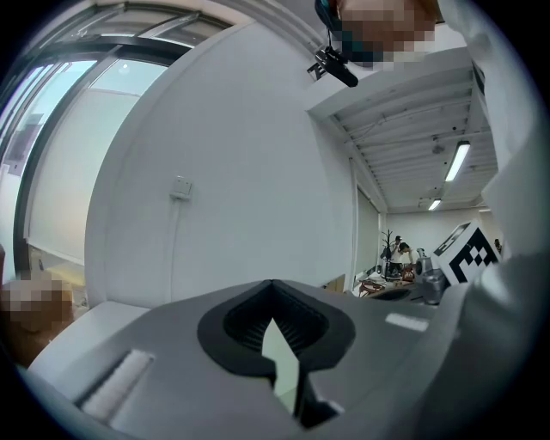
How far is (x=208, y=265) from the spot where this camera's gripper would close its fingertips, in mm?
521

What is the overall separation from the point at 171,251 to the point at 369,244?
402.0 cm

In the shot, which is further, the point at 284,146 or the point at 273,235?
the point at 284,146

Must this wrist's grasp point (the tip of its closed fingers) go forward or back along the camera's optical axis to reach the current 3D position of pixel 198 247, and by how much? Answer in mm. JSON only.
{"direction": "forward", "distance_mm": 386}

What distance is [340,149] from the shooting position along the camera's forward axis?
5.458ft

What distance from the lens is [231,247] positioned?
585 millimetres

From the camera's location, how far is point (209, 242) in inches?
20.74

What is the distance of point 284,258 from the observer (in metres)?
0.782

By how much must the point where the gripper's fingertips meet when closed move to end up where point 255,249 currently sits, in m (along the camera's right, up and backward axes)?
(-0.098, -0.114, -0.551)

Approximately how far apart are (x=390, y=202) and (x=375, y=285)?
12.718 feet

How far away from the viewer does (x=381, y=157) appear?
76.92 inches

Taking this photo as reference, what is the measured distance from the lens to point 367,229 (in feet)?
9.684

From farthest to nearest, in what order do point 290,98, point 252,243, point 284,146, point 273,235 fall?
1. point 290,98
2. point 284,146
3. point 273,235
4. point 252,243

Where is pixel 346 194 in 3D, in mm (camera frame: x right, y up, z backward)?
(987, 310, -1574)

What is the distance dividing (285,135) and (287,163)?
254 mm

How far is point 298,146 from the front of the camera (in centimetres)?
97.8

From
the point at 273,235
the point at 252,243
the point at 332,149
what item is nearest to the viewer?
the point at 252,243

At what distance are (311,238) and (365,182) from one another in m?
2.682

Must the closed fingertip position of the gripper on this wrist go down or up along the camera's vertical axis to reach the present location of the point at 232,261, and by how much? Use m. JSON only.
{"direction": "down", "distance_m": 0.156}

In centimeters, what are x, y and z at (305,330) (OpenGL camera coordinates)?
(2.1, -7.3, -6.6)

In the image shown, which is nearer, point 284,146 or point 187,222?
point 187,222

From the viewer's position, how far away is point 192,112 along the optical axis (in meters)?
0.484

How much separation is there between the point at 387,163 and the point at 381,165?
0.138 m

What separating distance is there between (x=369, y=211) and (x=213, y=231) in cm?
413.1

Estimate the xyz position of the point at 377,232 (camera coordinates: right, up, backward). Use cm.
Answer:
(375.0, -52.7, -386.5)

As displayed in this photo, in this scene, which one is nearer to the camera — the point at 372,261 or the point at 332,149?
the point at 332,149

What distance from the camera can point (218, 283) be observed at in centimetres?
53.1
